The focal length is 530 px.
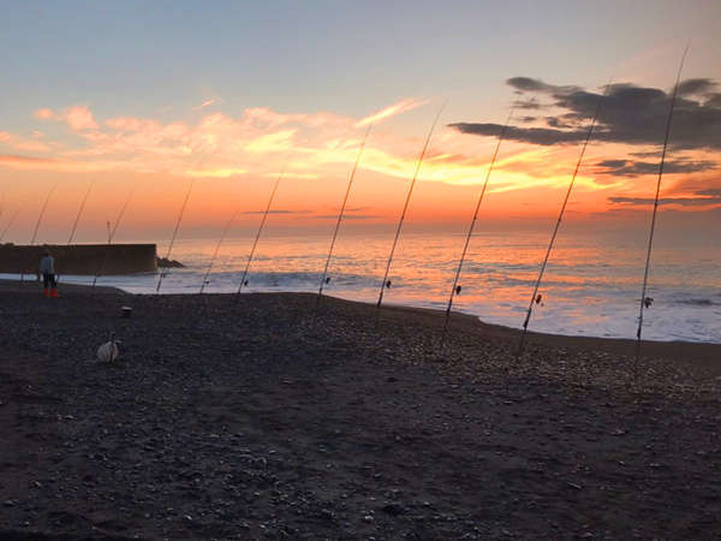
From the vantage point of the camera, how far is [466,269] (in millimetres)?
40344

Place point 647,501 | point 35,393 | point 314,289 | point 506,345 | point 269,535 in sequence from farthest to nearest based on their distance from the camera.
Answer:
point 314,289, point 506,345, point 35,393, point 647,501, point 269,535

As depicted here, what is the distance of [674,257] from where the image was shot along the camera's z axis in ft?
155

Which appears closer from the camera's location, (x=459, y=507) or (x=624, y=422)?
(x=459, y=507)

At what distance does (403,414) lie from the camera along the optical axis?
6.45 m

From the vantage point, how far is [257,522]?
3.80 m

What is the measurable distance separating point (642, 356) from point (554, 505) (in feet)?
28.1

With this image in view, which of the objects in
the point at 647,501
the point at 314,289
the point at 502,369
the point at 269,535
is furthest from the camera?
the point at 314,289

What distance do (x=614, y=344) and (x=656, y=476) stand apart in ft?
28.9

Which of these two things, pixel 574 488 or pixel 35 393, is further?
pixel 35 393

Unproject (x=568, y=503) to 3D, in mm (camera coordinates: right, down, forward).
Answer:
(1702, 1898, 4340)

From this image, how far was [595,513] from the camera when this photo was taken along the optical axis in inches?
165

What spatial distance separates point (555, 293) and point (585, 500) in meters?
23.3

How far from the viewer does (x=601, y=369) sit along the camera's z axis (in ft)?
31.3

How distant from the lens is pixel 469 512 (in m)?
4.09

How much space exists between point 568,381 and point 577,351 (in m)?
3.38

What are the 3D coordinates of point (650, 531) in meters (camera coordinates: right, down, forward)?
(2.15, 1.94, 3.94)

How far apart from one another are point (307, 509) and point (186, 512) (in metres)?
0.88

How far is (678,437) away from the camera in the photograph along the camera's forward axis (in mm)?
6008

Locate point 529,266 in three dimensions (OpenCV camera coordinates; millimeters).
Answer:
(13489, -336, 42469)

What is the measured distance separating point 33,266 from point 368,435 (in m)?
31.6

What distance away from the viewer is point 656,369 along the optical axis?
991cm

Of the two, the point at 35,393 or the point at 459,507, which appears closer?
the point at 459,507
